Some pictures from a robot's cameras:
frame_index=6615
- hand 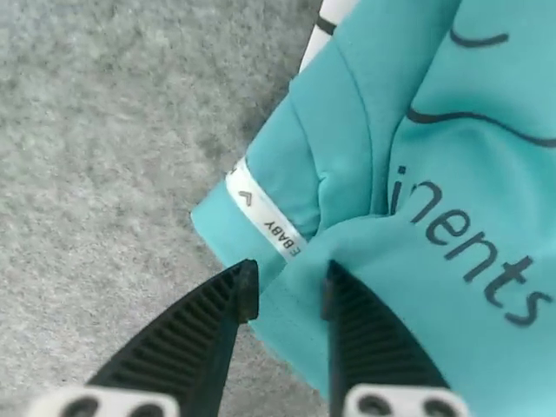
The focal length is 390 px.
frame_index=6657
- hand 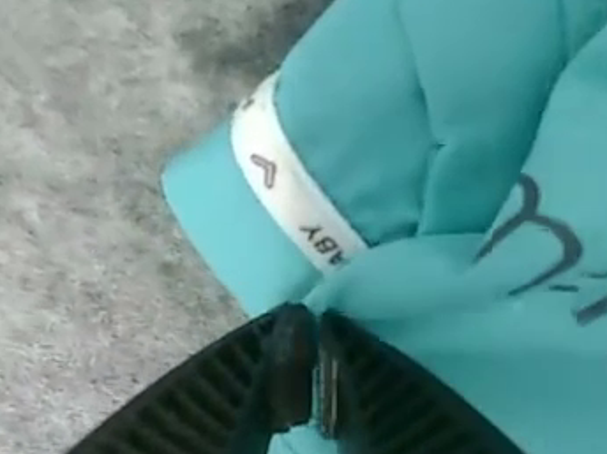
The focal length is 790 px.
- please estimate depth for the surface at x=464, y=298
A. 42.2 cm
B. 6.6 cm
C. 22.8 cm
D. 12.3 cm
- D
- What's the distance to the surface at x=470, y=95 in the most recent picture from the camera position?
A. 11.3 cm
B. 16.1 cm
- A
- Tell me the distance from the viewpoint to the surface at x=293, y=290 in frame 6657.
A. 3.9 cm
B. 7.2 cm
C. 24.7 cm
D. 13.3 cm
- D
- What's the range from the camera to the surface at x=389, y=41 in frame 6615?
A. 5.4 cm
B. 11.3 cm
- B
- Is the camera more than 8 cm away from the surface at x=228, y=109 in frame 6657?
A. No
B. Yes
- B
